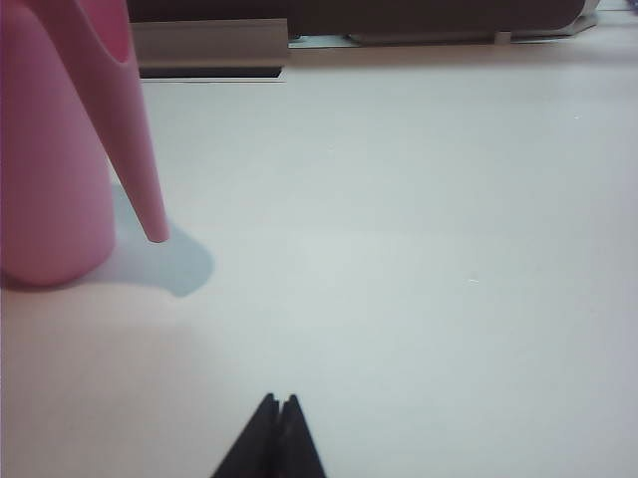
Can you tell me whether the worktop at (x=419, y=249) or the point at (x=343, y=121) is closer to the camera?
the worktop at (x=419, y=249)
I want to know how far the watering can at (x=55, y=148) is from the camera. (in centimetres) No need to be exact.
25 cm
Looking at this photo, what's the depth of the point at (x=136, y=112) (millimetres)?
207 mm
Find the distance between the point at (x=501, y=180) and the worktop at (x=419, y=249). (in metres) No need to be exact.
0.12 m
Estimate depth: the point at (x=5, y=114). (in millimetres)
218 mm
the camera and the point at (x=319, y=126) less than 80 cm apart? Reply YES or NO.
YES
